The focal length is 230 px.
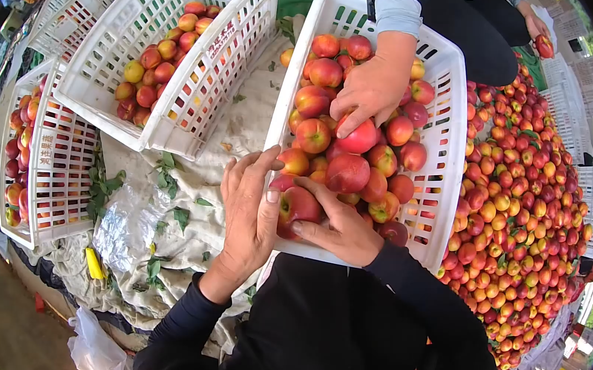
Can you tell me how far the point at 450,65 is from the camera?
1.265ft

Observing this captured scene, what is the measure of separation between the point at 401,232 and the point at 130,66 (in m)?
0.769

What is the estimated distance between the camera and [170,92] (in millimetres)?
291

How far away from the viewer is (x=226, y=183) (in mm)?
278

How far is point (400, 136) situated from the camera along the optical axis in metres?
0.435

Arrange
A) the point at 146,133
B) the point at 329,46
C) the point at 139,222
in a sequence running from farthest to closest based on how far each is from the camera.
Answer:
the point at 139,222, the point at 329,46, the point at 146,133

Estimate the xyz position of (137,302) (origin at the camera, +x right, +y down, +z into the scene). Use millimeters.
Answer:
(-501, 367, 517)

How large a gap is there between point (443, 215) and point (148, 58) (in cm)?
76.9

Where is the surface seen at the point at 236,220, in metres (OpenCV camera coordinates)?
(-0.067, 0.039, 0.246)

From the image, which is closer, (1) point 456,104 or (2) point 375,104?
(2) point 375,104

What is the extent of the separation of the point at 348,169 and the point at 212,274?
24.6 cm

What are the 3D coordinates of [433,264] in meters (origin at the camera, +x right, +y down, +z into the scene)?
(0.252, 0.142, 0.343)

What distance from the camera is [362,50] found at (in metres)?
0.421

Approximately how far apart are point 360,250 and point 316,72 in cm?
35.2

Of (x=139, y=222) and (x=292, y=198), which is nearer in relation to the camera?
(x=292, y=198)

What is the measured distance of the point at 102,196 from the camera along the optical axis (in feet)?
1.684

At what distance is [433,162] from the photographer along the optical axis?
427mm

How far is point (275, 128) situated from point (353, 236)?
178mm

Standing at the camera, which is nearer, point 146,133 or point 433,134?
point 146,133

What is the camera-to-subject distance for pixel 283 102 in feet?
1.018

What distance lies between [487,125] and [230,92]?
1.006m

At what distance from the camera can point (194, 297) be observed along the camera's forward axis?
0.243m

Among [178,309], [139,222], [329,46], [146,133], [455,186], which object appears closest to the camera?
[178,309]
